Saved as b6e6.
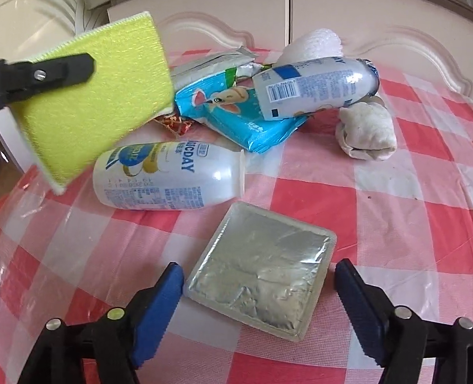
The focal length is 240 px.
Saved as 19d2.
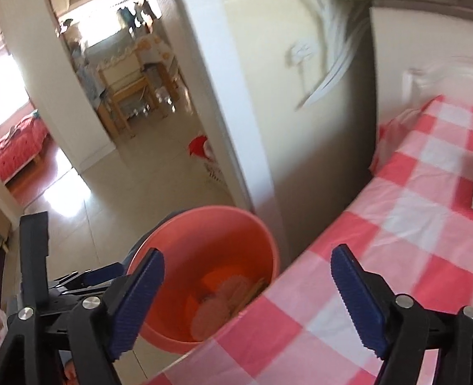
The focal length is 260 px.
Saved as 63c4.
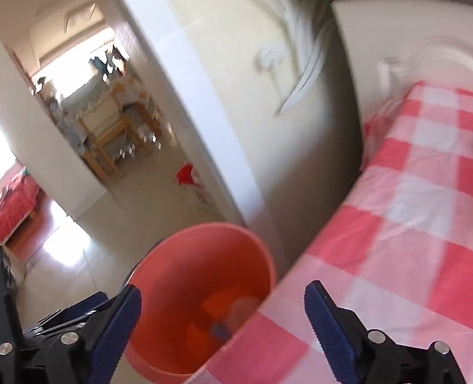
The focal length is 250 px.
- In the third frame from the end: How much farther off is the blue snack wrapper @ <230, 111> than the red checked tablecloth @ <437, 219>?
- 2.6 in
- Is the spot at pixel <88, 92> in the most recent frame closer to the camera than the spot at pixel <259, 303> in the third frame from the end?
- Nope
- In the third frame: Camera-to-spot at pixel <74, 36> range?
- 139.7 in
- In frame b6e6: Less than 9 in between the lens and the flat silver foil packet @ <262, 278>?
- Yep
